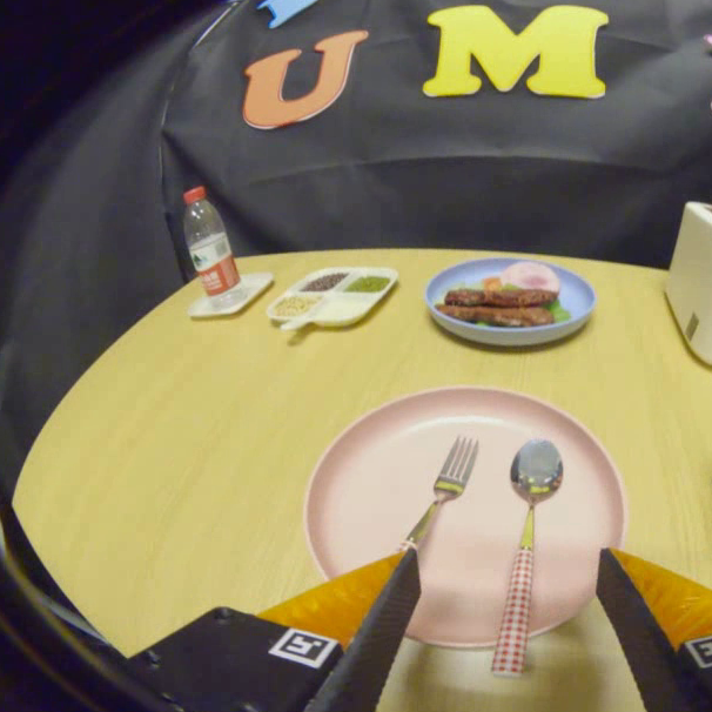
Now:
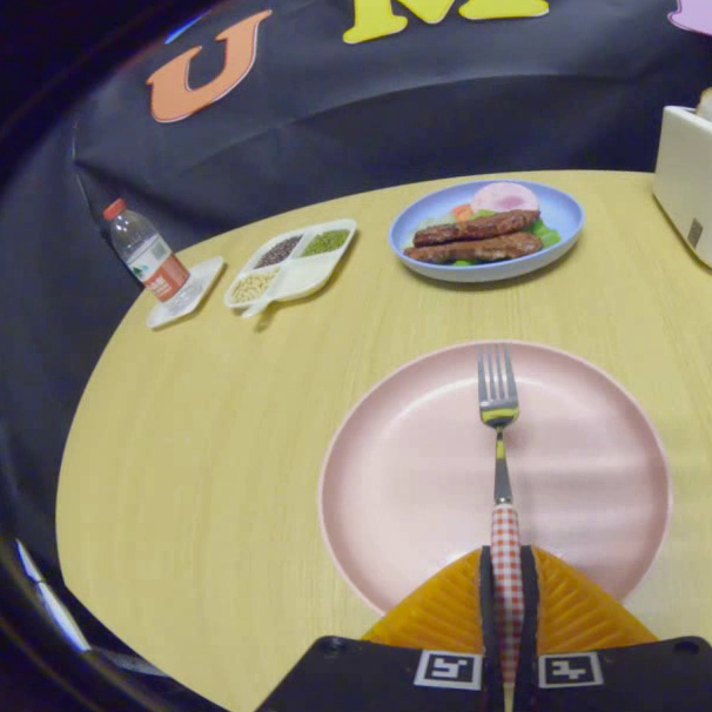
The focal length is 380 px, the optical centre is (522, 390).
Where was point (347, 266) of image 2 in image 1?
[382, 308]
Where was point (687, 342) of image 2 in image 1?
[667, 418]
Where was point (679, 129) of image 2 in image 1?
[693, 225]
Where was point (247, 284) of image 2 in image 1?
[290, 303]
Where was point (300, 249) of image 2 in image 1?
[344, 285]
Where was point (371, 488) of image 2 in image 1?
[356, 490]
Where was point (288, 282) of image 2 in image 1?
[327, 310]
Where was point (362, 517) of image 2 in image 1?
[340, 513]
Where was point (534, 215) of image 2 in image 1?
[552, 295]
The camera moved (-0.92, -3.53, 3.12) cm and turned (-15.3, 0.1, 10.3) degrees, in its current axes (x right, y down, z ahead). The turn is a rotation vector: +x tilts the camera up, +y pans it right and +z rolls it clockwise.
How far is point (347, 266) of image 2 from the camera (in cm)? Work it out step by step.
Match in image 1: (382, 308)
Lens distortion: too large to triangulate
Estimated depth ~ 36.4 cm
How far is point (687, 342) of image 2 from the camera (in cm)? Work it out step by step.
Match in image 1: (667, 418)
Lens distortion: too large to triangulate
Estimated depth ~ 28.2 cm
